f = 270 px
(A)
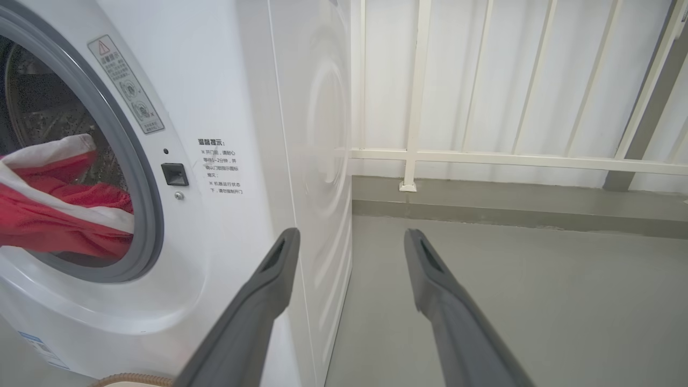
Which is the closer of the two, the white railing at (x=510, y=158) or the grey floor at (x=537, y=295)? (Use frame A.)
grey floor

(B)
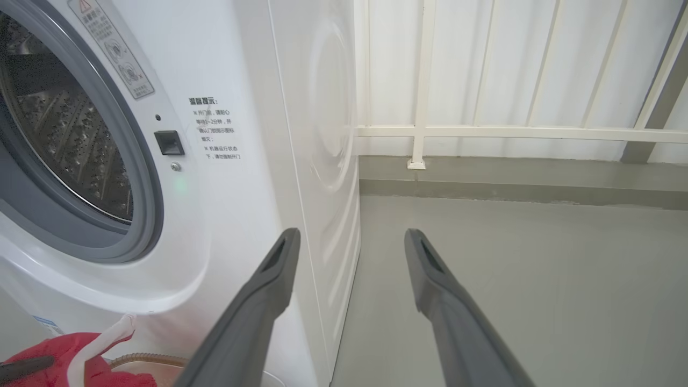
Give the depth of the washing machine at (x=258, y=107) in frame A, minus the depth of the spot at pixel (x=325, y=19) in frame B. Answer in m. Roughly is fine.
-0.12

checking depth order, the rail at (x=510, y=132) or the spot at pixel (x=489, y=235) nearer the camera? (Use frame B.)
spot at pixel (x=489, y=235)

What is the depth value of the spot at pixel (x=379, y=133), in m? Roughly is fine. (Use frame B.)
1.15

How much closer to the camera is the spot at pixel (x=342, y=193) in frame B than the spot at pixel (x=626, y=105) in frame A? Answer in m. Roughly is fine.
0.50

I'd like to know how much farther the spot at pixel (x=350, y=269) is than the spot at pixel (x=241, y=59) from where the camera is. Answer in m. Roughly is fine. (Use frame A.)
0.65

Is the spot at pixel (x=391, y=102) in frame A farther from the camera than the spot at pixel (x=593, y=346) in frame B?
yep

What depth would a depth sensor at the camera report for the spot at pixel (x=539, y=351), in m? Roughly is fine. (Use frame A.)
0.59

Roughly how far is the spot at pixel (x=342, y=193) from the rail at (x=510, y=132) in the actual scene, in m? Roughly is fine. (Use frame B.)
0.91

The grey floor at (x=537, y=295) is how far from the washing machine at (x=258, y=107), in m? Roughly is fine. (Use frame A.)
0.87

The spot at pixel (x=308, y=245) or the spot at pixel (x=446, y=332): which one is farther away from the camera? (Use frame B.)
spot at pixel (x=308, y=245)

